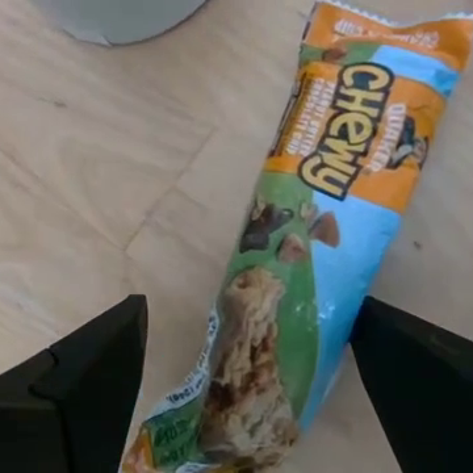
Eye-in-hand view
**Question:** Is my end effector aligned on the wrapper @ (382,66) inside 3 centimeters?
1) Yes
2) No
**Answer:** 2)

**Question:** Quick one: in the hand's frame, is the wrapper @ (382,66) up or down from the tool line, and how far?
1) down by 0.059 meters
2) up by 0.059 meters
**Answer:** 2)

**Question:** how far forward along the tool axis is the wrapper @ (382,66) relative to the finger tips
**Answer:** 0.011 meters

